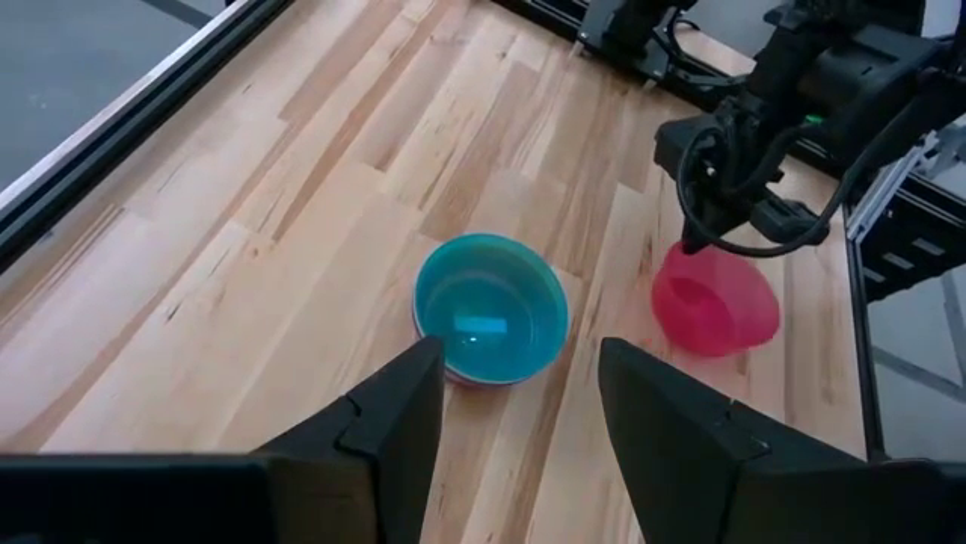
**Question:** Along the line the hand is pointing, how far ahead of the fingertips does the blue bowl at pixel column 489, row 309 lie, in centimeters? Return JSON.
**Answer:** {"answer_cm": 28.5}

